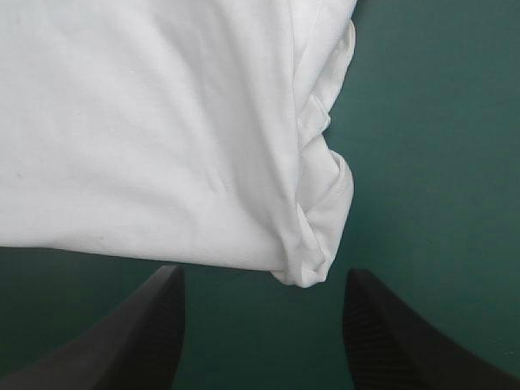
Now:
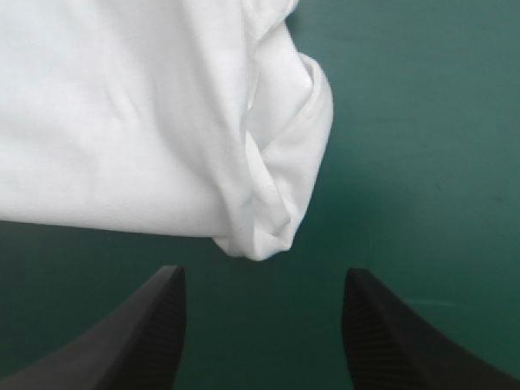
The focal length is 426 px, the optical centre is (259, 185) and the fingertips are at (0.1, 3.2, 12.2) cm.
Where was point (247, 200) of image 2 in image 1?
[298, 245]
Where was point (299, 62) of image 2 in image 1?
[331, 157]
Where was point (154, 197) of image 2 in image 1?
[236, 243]
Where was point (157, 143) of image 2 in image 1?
[239, 207]
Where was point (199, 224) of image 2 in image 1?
[265, 261]
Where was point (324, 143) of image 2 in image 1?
[347, 210]
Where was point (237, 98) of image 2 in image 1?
[293, 182]
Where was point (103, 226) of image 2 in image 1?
[200, 262]
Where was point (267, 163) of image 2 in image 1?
[310, 222]
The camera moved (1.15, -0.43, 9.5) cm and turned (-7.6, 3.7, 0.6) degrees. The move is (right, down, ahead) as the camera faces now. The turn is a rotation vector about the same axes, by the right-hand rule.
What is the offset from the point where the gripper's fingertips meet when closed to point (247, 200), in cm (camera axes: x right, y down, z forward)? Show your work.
Match in image 1: (298, 245)
Lens distortion: small
Corrected for the turn = (298, 245) rotated by (7.6, -3.7, -0.6) degrees = (270, 188)
Disparity in x = 270 - 247 = 23 px
Pixels from centre = 270 - 259 = 11 px
Depth = (focal length × move right - pixels from centre × move ahead) / disparity = (426 × 1.15 - 11 × 9.5) / 23 = (489.9 - 104.5) / 23 = 385.4 / 23 = 16.8 cm
Right of the camera = (x - centre x) × depth / focal length = (247 - 259) × 16.8 / 426 = -0.5 cm
Down from the camera = (y - centre y) × depth / focal length = (200 - 185) × 16.8 / 426 = 0.6 cm
From the fingertips = (right, down, depth) - fingertips = (-0.5, 0.6, 16.8) - (0.1, 3.2, 12.2) = (-0.6, -2.6, 4.6) cm
Would closing now pinch that exact spot? no
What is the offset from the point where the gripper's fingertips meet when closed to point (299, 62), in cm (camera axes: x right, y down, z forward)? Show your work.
Match in image 1: (331, 157)
Lens distortion: small
Corrected for the turn = (331, 157) rotated by (7.6, -3.7, -0.6) degrees = (303, 99)
Disparity in y = 99 - 62 = 37 px
Pixels from centre = 99 - 185 = -86 px
Depth = (focal length × move down - pixels from centre × move ahead) / disparity = (426 × (-0.43) - (-86) × 9.5) / 37 = (-183.18 - (-817)) / 37 = 633.82 / 37 = 17.1 cm
Right of the camera = (x - centre x) × depth / focal length = (299 - 259) × 17.1 / 426 = 1.6 cm
Down from the camera = (y - centre y) × depth / focal length = (62 - 185) × 17.1 / 426 = -4.9 cm
From the fingertips = (right, down, depth) - fingertips = (1.6, -4.9, 17.1) - (0.1, 3.2, 12.2) = (1.5, -8.1, 4.9) cm
Would closing now pinch that exact spot? no
